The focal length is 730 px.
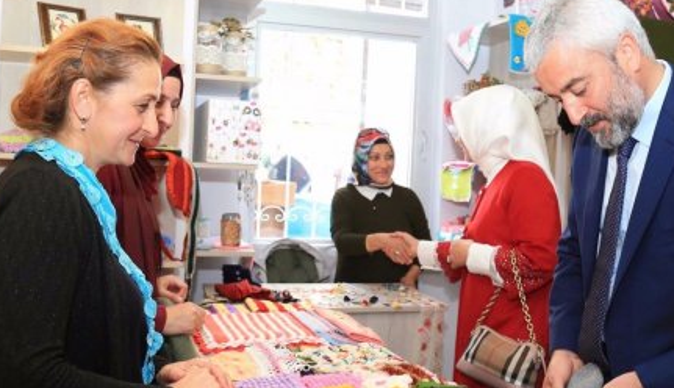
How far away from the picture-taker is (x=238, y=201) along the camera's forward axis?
4.75 m

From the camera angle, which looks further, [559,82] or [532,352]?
[532,352]

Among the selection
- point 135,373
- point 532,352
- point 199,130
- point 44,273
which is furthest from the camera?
point 199,130

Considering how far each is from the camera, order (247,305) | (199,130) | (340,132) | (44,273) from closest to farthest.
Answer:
(44,273) < (247,305) < (199,130) < (340,132)

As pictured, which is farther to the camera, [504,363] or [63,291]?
[504,363]

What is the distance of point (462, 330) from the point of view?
9.67 feet

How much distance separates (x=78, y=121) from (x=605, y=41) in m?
1.08

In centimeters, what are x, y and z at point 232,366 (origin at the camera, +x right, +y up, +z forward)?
(-26, -44, 187)

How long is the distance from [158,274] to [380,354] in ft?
3.11

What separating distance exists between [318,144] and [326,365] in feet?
11.3

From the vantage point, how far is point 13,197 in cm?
123

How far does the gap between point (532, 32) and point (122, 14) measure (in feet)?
8.78

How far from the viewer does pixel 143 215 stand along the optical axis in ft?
7.85

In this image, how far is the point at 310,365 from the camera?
193cm

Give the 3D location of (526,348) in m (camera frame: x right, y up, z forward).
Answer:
(0.61, -0.50, 2.31)

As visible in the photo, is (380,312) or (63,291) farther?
(380,312)

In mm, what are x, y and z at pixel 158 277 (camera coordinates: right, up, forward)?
(-610, -288, 2562)

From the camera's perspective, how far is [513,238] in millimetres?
2805

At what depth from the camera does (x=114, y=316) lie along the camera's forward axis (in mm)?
1333

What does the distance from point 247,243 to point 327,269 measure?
1.81ft

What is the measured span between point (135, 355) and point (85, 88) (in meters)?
0.51

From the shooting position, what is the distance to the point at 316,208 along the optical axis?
529 cm

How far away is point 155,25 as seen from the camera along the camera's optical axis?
3.81 meters
